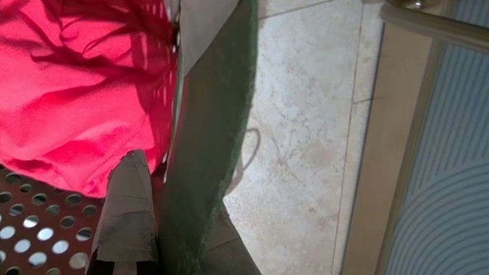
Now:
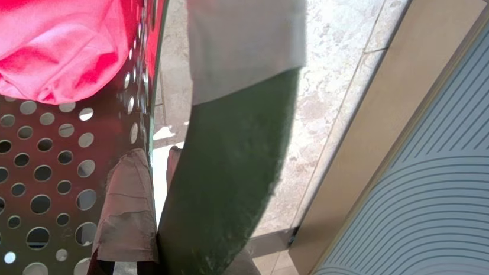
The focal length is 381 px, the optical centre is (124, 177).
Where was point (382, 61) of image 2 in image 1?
[371, 110]
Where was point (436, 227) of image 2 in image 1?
[456, 251]
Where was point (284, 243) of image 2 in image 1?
out of view
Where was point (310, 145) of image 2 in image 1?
[326, 195]
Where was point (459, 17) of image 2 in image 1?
[415, 59]
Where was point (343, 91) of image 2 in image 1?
[343, 139]
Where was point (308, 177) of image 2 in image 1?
[333, 232]
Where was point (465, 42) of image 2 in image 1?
[425, 77]
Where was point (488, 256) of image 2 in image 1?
out of view
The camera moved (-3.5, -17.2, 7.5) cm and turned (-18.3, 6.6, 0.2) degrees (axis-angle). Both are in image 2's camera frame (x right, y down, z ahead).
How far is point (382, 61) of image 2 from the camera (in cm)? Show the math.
In image 1: (371, 110)
Lens distortion: small
With the camera's turn undone = (371, 110) rotated by (18.3, -6.6, -0.2) degrees = (335, -19)
Shift in y = -19 − 61 = -80 px
Pixels from centre = -19 − 177 = -196 px
Depth = (focal length × move down − pixels from centre × move ahead) ÷ shift = (381 × (-17.2) − (-196) × 7.5) ÷ (-80) = (-6553.2 − (-1470)) ÷ (-80) = -5083.2 ÷ (-80) = 63.5 cm
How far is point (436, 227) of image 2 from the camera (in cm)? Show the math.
In image 1: (456, 251)
Lens distortion: too large to triangulate
Depth ≈ 61.2 cm
